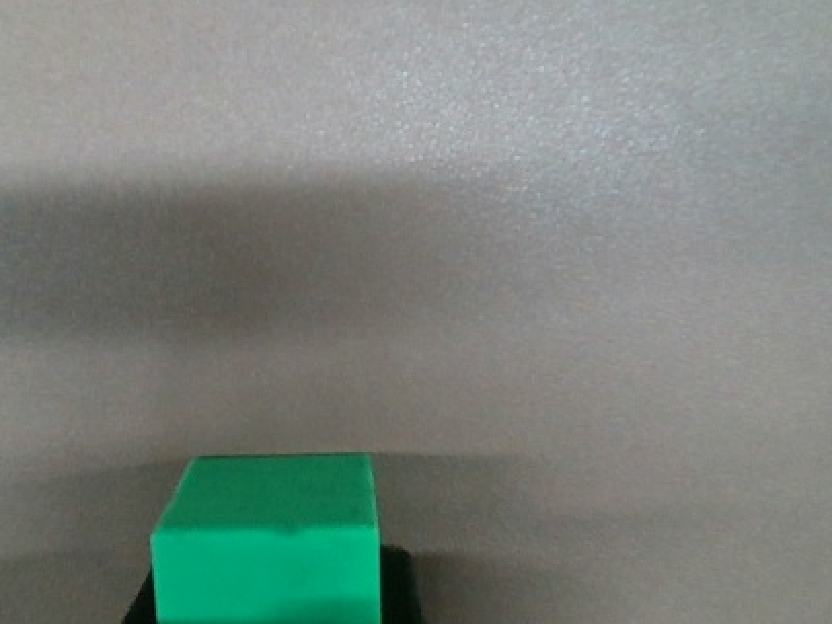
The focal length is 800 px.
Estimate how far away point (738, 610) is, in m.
0.153
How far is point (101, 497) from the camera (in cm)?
15.2
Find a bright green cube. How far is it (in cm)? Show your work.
Location: (263, 538)
Edges: (158, 598), (379, 591)
Size in pixels = sqrt((379 - 158)**2 + (598 - 591)**2) = 221 px
Physical size ~ 3.4 cm
Depth = focal length * physical size / size in pixels = 800 * 3.4 / 221 = 12.3 cm
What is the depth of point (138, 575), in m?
0.155
